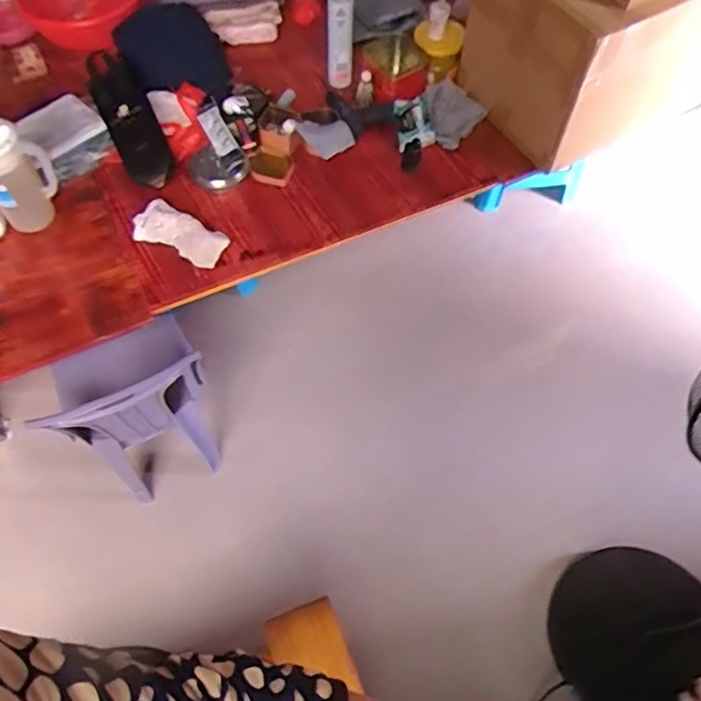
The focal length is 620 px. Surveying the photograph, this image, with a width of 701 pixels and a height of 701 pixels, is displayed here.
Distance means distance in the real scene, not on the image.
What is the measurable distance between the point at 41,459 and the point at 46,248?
59.9cm

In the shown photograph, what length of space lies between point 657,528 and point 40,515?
166.3 cm

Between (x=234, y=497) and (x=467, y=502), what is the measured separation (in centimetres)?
63.2

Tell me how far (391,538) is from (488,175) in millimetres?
987

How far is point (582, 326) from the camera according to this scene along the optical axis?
2.300m

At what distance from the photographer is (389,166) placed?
5.311 feet

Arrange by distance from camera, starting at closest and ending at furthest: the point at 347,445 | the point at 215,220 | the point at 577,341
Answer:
the point at 215,220
the point at 347,445
the point at 577,341

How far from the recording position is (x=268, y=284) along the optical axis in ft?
6.317

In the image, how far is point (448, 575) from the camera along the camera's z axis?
159.0cm

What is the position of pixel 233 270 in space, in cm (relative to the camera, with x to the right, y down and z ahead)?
(-26.7, -18.0, 141.3)

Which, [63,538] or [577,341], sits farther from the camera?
[577,341]

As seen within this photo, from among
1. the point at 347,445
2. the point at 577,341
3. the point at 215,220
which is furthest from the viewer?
the point at 577,341

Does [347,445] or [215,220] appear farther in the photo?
[347,445]

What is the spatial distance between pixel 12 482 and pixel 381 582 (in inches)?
41.07

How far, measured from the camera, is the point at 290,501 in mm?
1672

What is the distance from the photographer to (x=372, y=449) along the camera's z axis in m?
1.704

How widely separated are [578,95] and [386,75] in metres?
0.553

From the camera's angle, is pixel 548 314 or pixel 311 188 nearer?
pixel 311 188

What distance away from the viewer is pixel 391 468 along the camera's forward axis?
1697mm

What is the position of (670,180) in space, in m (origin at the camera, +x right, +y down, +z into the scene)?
(1.036, -0.547, 2.066)

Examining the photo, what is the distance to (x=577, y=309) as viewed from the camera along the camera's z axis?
2300 mm

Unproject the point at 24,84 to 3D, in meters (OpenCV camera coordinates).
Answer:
(-0.968, -0.788, 1.852)

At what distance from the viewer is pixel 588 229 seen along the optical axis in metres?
2.218
